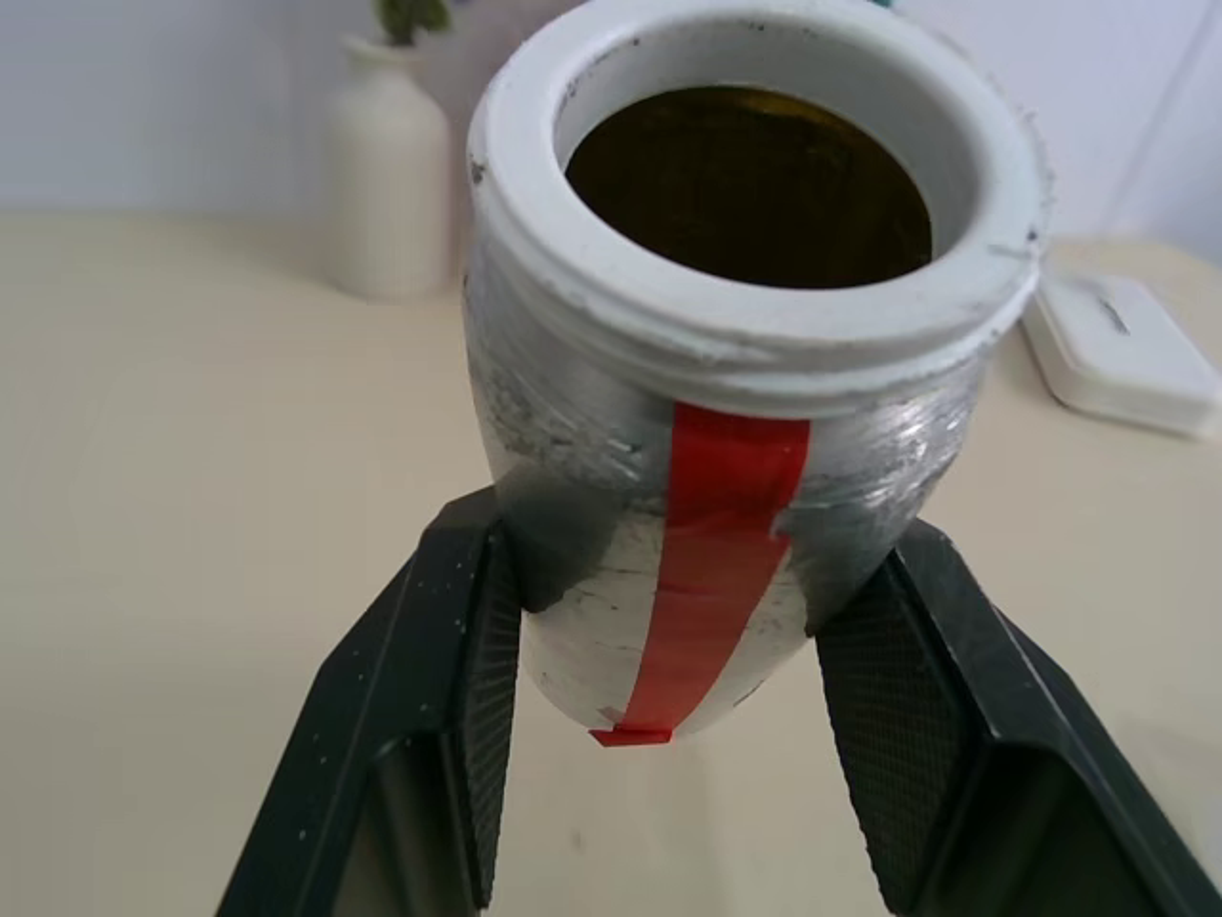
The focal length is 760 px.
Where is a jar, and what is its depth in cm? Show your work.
Pixel: (715, 444)
Edge pixels: (470, 371), (982, 371)
Size in the image = 982 - 470 = 512 px
Real size ≈ 4.0 cm
Distance = focal length · real size / size in the image = 760 · 4.0 / 512 = 5.9 cm
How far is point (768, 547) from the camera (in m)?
0.06
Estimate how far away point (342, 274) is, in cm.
43.0
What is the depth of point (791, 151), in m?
0.07
